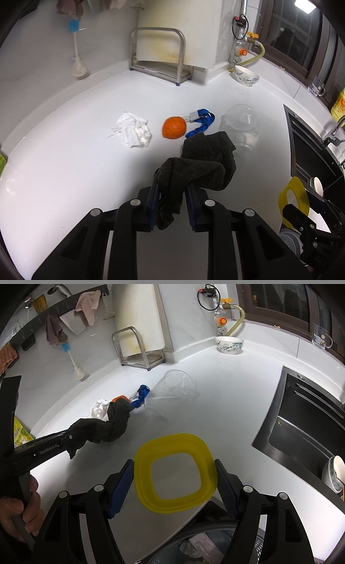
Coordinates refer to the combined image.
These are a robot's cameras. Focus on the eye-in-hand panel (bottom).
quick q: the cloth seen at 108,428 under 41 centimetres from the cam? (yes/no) yes
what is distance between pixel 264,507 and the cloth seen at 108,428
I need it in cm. Approximately 21.5 centimetres.
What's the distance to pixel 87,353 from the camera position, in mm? Looks like 391 millimetres.
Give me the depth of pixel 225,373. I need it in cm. Estimated at 32.0 centimetres.
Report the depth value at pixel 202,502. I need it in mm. The camera is 99 millimetres from pixel 202,502.
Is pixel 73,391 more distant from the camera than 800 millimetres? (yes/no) no
